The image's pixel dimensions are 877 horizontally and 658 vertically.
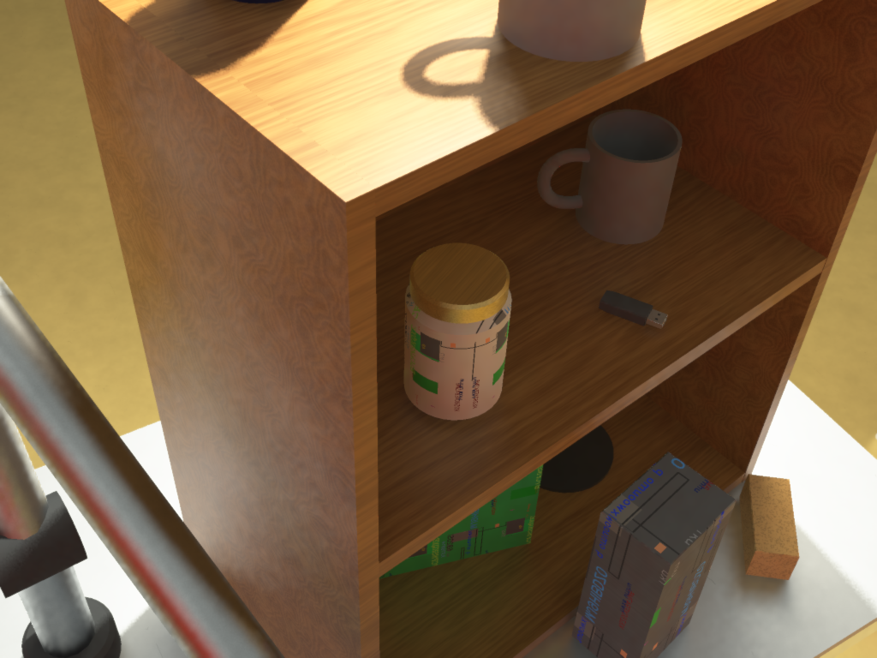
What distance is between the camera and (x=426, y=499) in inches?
25.34

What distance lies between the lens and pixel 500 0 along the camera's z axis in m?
0.509

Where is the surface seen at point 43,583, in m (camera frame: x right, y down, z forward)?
(-0.280, 0.181, 0.757)

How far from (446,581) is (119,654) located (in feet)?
0.896

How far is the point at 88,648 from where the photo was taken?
833mm

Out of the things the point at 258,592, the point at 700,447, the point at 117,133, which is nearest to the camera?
the point at 117,133

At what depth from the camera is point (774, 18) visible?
557mm

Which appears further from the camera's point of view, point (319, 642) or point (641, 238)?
point (641, 238)

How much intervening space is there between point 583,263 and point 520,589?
292 millimetres

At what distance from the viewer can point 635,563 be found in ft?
2.529

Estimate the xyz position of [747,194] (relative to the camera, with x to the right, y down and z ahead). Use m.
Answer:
(0.247, -0.107, 0.852)

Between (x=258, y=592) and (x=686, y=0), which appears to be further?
(x=258, y=592)

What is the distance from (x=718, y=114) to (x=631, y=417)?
0.333 m

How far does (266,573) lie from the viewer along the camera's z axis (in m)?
0.753

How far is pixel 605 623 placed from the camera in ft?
2.765

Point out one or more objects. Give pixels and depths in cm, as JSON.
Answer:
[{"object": "USB stick", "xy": [631, 309], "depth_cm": 75.6}, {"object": "jar", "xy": [456, 331], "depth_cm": 62.8}]

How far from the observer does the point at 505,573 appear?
91.8 centimetres

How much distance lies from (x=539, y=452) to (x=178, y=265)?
0.818ft
